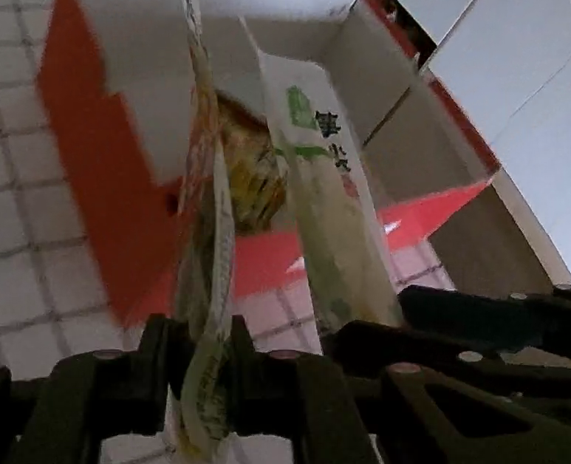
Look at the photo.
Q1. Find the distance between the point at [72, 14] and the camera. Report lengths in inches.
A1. 11.7 in

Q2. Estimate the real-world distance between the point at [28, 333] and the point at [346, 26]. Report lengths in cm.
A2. 38.1 cm

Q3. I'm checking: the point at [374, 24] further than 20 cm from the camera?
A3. yes

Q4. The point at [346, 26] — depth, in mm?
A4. 491 mm

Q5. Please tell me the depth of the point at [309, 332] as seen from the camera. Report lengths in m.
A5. 0.378 m

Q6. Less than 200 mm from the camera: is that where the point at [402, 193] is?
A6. no

